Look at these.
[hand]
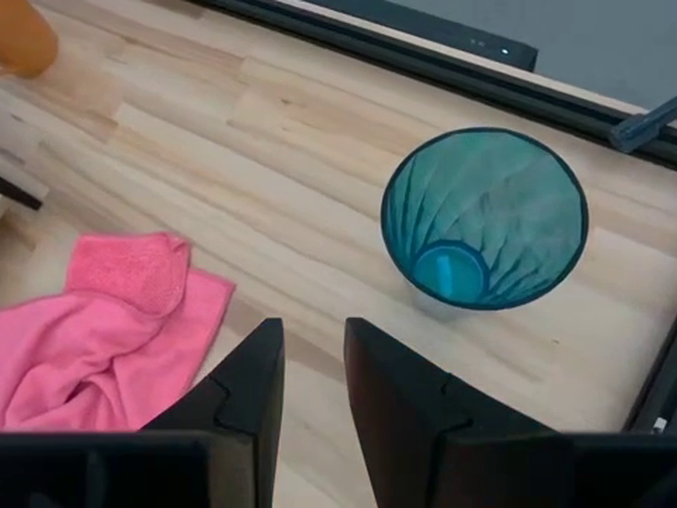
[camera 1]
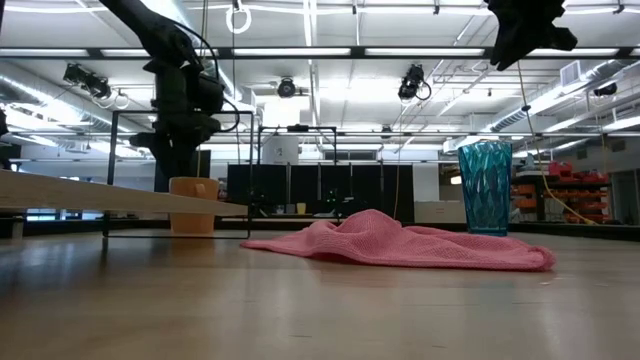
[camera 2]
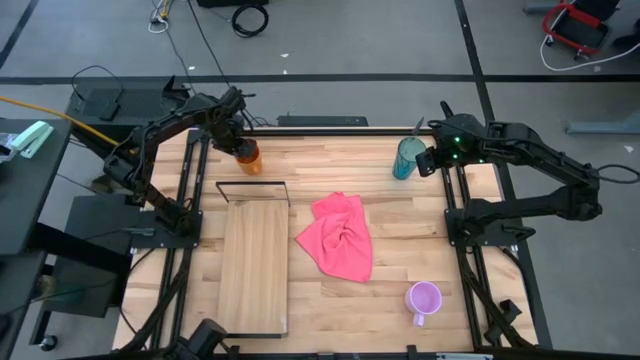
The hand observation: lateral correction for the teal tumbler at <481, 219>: Right
